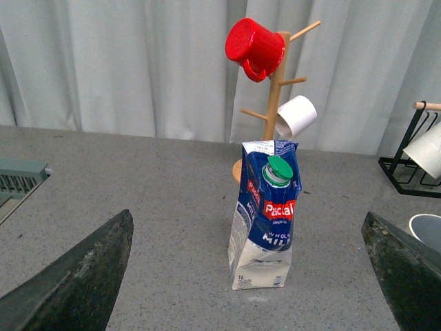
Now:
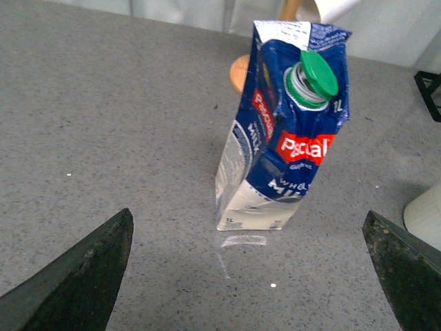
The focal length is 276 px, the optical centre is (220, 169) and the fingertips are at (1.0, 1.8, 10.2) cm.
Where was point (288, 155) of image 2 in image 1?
[270, 214]
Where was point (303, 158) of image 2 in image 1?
[281, 217]
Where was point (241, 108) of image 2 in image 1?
[241, 193]
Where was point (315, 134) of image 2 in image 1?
[285, 201]
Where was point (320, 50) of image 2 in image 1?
[281, 154]
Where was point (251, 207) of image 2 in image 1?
[255, 260]
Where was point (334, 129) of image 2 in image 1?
[294, 196]
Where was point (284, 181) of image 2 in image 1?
[271, 232]
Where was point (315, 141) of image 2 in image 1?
[286, 205]
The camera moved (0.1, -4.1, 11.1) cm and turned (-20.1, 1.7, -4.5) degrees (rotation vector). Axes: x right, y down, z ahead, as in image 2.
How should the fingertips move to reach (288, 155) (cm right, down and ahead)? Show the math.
Same point in image 1: (270, 214)
Lens distortion: small
With the camera's turn undone = (270, 214) rotated by (20.1, -1.7, 4.5) degrees = (262, 120)
Shift in y = 120 - 155 = -35 px
Pixels from centre = 120 - 169 = -49 px
Depth = (focal length · move down - pixels from centre · move ahead) / shift = (276 · (-4.1) - (-49) · 11.1) / (-35) = (-1131.6 - (-543.9)) / (-35) = -587.7 / (-35) = 16.8 cm
Right of the camera = (x - centre x) · depth / focal length = (288 - 220) · 16.8 / 276 = 4.1 cm
Down from the camera = (y - centre y) · depth / focal length = (155 - 169) · 16.8 / 276 = -0.9 cm
From the fingertips = (right, down, depth) - fingertips = (4.1, -0.9, 16.8) - (1.0, 1.8, 10.2) = (3.1, -2.7, 6.6) cm
Between the fingers? no
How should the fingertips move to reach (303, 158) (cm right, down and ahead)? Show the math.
Same point in image 1: (281, 217)
Lens distortion: small
With the camera's turn undone = (281, 217) rotated by (20.1, -1.7, 4.5) degrees = (272, 124)
Shift in y = 124 - 158 = -34 px
Pixels from centre = 124 - 169 = -45 px
Depth = (focal length · move down - pixels from centre · move ahead) / shift = (276 · (-4.1) - (-45) · 11.1) / (-34) = (-1131.6 - (-499.5)) / (-34) = -632.1 / (-34) = 18.6 cm
Right of the camera = (x - centre x) · depth / focal length = (303 - 220) · 18.6 / 276 = 5.6 cm
Down from the camera = (y - centre y) · depth / focal length = (158 - 169) · 18.6 / 276 = -0.7 cm
From the fingertips = (right, down, depth) - fingertips = (5.6, -0.7, 18.6) - (1.0, 1.8, 10.2) = (4.6, -2.5, 8.4) cm
Between the fingers? no
